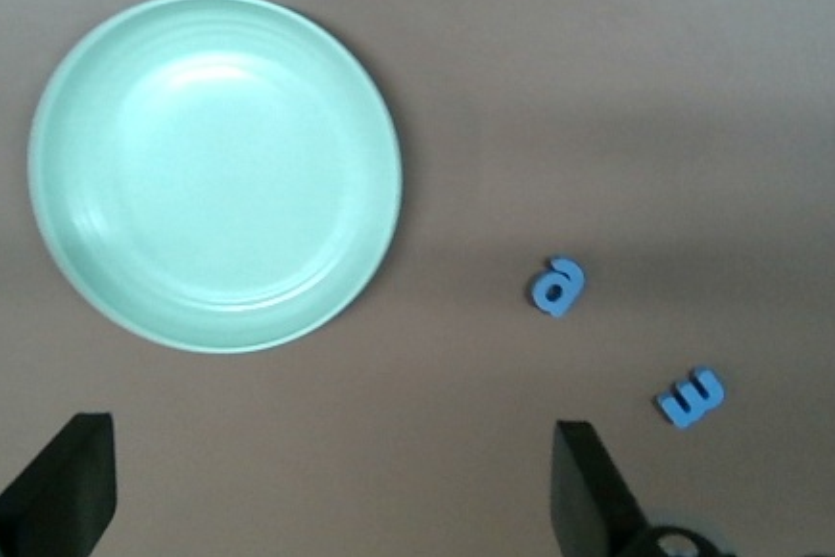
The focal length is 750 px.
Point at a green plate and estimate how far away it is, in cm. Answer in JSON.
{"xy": [215, 166], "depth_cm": 42.2}
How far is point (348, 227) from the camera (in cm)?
42.5
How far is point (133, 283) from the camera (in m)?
0.427
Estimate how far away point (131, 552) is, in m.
0.472
